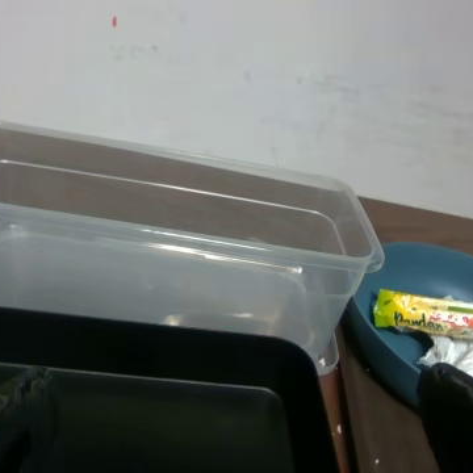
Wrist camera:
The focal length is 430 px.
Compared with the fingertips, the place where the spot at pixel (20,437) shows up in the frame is lower.
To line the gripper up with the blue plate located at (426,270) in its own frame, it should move 0.187 m right and 0.141 m down.
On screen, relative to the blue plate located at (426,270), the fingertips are lower.
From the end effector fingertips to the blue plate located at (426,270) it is 0.374 m.
